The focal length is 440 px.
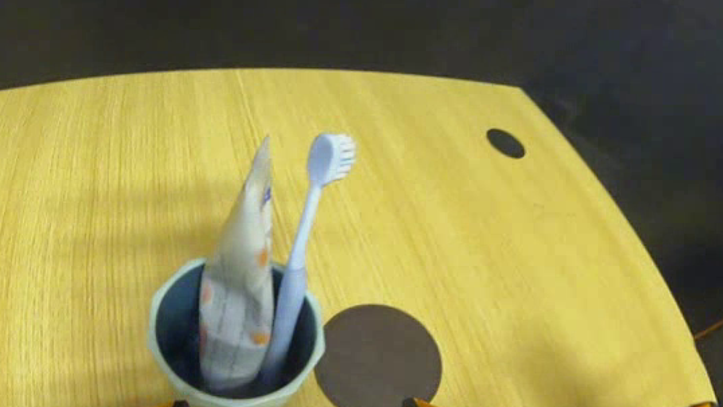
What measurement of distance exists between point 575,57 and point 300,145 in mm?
490

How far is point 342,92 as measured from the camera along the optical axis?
1.708ft

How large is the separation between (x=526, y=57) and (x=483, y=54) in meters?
0.078

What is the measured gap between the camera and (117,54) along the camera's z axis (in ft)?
1.326

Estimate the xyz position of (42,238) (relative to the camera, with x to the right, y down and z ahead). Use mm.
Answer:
(-257, 27, 279)

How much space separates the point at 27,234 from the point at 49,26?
25.4cm

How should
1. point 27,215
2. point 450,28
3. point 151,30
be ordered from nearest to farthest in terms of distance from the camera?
point 27,215, point 151,30, point 450,28

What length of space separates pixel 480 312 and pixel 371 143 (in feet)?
0.766

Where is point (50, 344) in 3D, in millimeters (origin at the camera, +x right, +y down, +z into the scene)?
(-213, 108, 225)

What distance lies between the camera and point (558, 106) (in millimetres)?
715

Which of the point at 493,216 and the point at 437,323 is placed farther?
the point at 493,216

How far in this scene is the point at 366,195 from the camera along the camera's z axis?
1.347 ft

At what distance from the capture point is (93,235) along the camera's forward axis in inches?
11.67

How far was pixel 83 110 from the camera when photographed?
0.389 metres

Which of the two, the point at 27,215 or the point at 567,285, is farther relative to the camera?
the point at 567,285

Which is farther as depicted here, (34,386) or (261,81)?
(261,81)

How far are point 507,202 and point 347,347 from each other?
273mm

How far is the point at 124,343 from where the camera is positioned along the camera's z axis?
0.809 feet

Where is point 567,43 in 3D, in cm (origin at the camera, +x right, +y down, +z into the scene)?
(32.5, -28.2, 57.0)

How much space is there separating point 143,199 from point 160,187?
2.2cm

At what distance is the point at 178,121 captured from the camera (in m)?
0.414

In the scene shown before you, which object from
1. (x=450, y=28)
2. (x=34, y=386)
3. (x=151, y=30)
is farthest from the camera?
(x=450, y=28)

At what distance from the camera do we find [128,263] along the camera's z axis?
0.950ft
